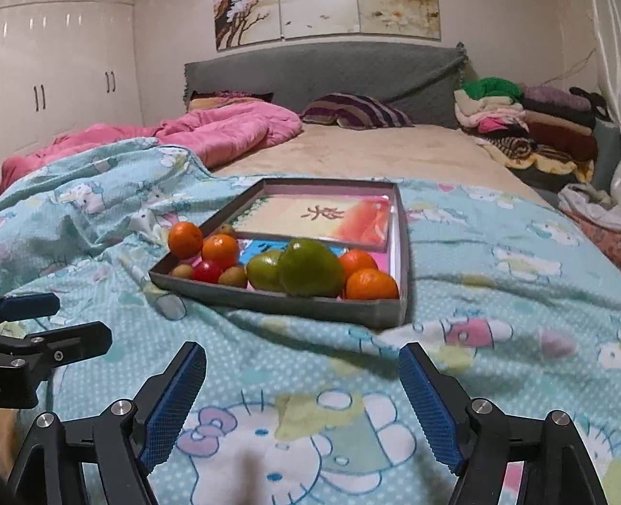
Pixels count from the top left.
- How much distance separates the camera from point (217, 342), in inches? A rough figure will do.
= 8
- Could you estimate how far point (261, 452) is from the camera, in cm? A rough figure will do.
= 14
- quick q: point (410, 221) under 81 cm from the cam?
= Yes.
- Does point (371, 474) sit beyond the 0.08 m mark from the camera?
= Yes.
